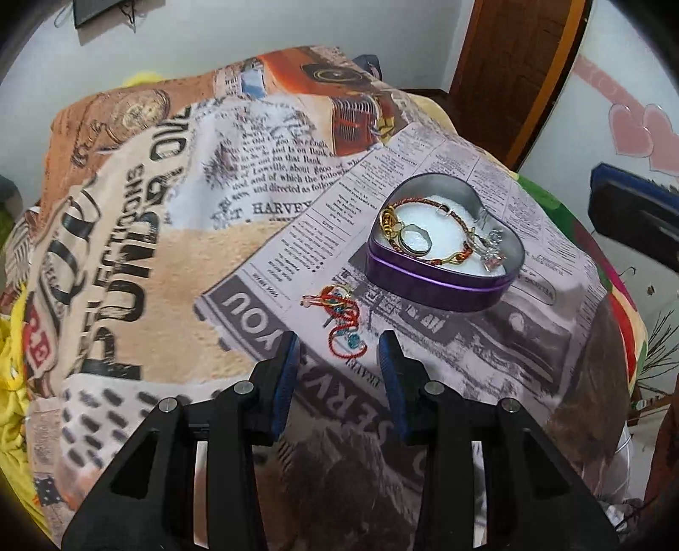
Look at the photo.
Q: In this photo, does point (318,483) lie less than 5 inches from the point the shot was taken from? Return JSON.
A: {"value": true}
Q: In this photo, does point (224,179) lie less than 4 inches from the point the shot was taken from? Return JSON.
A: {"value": false}
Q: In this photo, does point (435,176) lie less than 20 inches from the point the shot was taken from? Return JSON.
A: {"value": true}
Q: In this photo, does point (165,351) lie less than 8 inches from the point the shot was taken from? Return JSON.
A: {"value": true}
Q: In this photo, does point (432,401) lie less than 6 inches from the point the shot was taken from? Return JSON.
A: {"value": true}
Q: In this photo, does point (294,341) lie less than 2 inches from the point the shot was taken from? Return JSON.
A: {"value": false}
